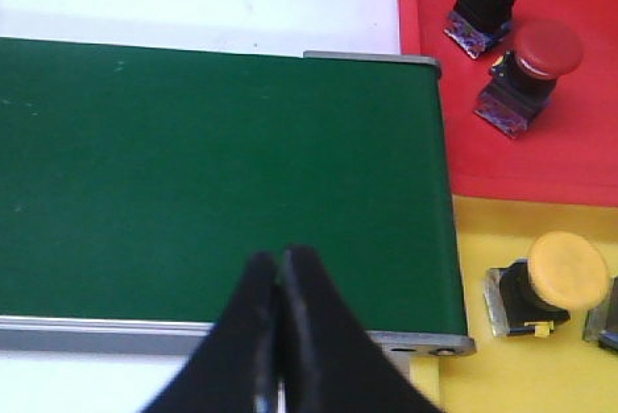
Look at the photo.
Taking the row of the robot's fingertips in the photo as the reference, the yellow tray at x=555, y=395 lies below it.
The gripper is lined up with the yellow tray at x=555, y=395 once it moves 5.6 inches right and 7.2 inches down.
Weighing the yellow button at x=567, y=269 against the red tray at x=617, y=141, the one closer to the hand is the yellow button.
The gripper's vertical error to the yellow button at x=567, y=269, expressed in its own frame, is 3.9 inches down.
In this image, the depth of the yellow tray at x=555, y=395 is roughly 13.5 inches.
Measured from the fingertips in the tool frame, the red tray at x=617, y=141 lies 8.4 inches right, 3.5 inches down and 11.7 inches forward.
